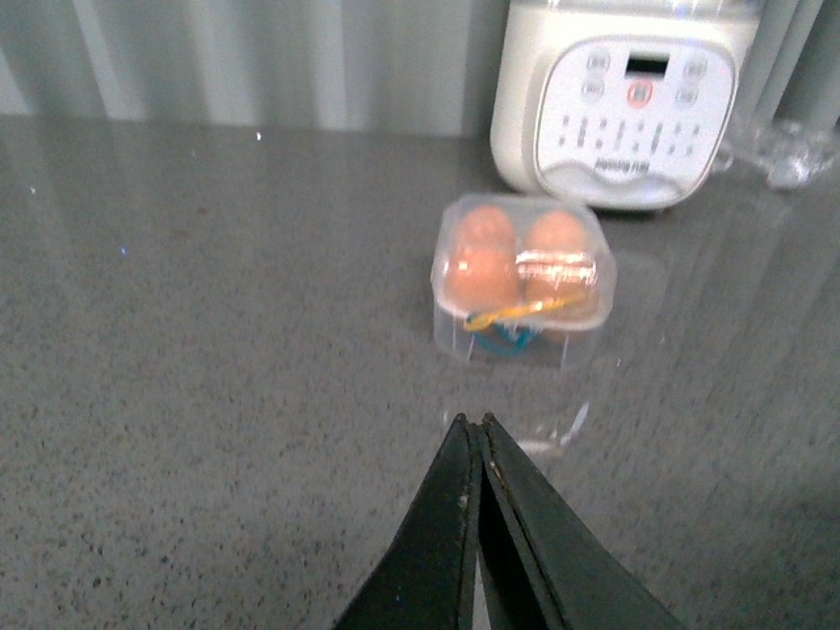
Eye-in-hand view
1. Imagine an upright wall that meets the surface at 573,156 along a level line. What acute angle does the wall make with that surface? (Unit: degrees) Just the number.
0
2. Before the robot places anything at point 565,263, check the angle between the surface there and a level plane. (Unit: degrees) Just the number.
14
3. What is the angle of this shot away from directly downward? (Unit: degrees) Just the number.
57
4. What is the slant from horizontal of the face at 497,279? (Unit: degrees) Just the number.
45
